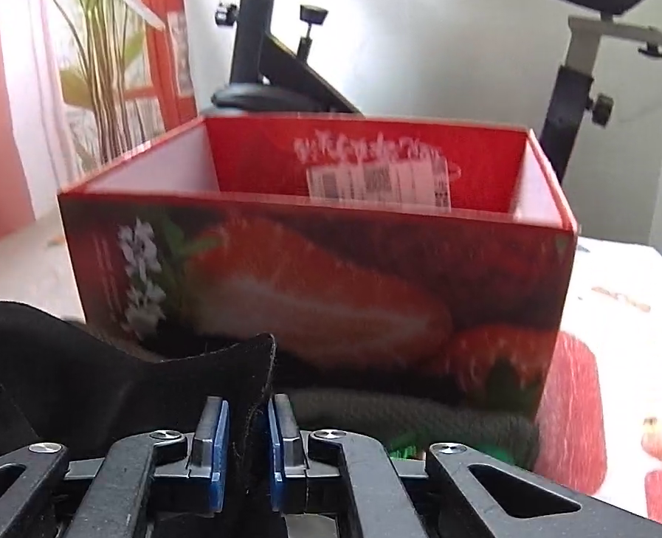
Is the point at 26,105 nearer than 1 m to the camera or not?
Answer:
Yes.
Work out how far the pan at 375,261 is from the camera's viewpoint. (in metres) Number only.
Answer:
Not found.
Where in the image can you see a red strawberry-printed box?
Answer:
347,296
